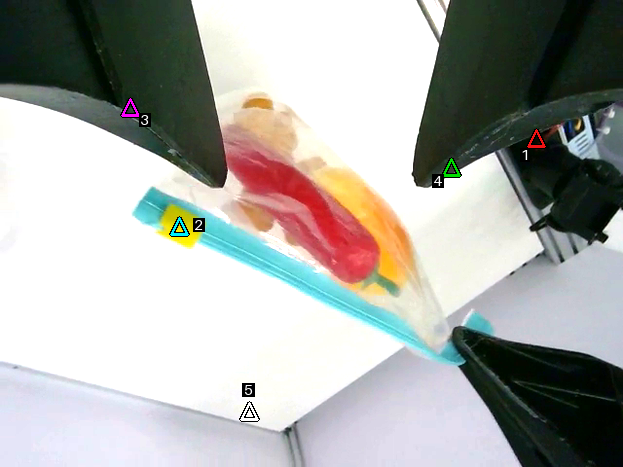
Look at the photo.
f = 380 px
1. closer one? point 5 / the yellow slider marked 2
The yellow slider marked 2
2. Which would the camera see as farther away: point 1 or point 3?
Point 1
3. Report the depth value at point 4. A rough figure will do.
118 mm
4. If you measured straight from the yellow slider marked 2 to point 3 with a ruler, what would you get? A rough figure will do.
69 mm
